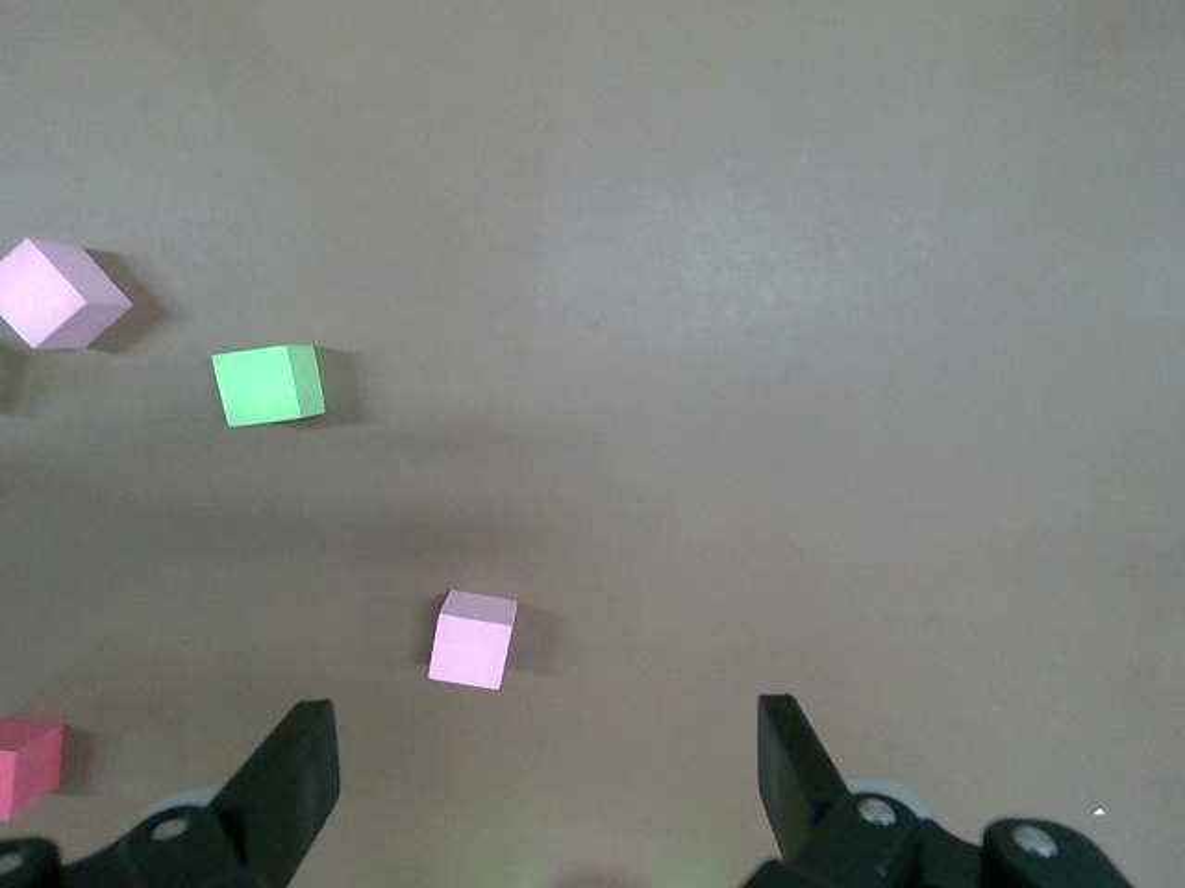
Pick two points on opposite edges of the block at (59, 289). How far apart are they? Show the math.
Real size ~ 8.0 cm
Edges: (14, 328), (94, 259)
Apparent size = sqrt((94 - 14)**2 + (328 - 259)**2) = 106 px
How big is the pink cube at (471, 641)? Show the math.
Real size ~ 7.8 cm
Edges: (464, 683), (481, 594)
Apparent size = sqrt((481 - 464)**2 + (683 - 594)**2) = 91 px
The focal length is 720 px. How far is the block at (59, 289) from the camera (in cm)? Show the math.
Depth = focal length * real size / apparent size = 720 * 8.0 / 106 = 54.3 cm
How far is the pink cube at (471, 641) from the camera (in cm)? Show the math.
Depth = focal length * real size / apparent size = 720 * 7.8 / 91 = 61.7 cm
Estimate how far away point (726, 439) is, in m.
0.637
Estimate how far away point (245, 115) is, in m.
0.589
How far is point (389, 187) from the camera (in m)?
0.599
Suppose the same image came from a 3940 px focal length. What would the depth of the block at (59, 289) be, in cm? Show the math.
Depth = focal length * real size / apparent size = 3940 * 8.0 / 106 = 297.4 cm
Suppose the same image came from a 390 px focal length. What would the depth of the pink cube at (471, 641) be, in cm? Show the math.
Depth = focal length * real size / apparent size = 390 * 7.8 / 91 = 33.4 cm
